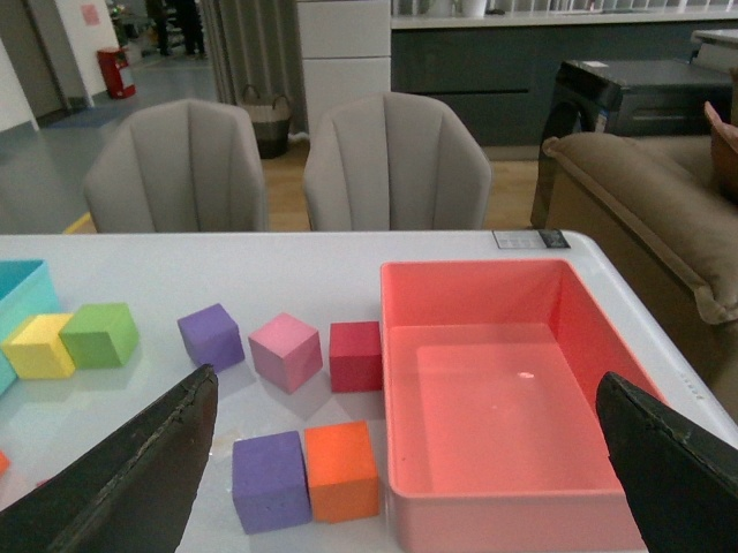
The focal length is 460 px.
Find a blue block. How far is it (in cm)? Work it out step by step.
Position in the image: (270, 480)
Endpoints: (261, 436), (277, 528)
Size in pixels = sqrt((277 - 261)^2 + (528 - 436)^2) = 93 px
Physical size ≈ 8.2 cm
Distance from the camera = focal length * physical size / size in pixels = 460 * 8.2 / 93 = 40.6 cm
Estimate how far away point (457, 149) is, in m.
1.103
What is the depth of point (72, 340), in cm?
57.1
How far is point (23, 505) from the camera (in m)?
0.062
